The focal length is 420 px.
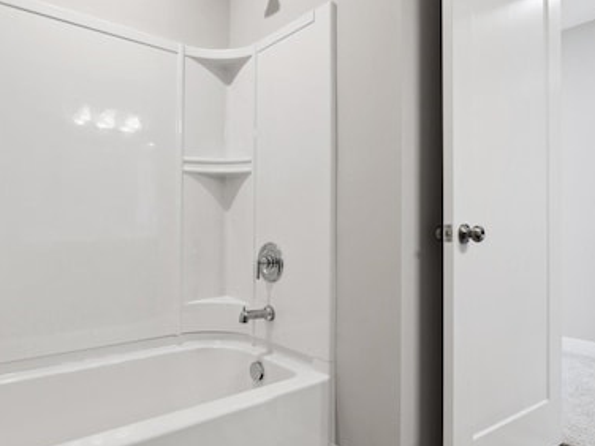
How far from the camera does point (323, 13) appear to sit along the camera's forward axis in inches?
67.5

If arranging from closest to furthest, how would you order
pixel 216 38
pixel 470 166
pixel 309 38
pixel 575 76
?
pixel 470 166
pixel 309 38
pixel 216 38
pixel 575 76

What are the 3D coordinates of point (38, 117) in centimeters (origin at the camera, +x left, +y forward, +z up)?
(104, 160, 42)

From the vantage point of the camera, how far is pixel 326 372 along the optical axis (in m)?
1.66

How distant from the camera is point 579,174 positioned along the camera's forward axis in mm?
3274

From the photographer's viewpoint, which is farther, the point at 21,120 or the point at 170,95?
the point at 170,95

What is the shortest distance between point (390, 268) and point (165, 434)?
0.88m

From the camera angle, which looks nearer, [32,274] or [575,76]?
[32,274]

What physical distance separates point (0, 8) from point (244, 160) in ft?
3.79

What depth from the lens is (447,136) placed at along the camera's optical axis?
1.41m

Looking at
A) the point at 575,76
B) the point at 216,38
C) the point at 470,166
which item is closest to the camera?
the point at 470,166

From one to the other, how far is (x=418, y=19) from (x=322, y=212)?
77cm

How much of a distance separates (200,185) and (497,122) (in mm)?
1338

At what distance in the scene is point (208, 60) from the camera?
214cm

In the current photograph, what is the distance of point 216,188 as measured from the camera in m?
2.17

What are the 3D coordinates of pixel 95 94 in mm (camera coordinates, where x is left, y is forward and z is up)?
(883, 1759, 561)

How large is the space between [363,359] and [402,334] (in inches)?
7.8

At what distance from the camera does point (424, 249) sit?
1.54 meters

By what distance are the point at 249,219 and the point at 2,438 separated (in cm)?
133

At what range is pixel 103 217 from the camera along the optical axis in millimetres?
1770

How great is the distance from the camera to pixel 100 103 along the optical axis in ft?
5.81

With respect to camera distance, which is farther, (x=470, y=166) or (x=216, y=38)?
(x=216, y=38)

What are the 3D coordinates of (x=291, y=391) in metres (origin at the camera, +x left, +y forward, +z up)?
(0.03, 1.51, -0.61)
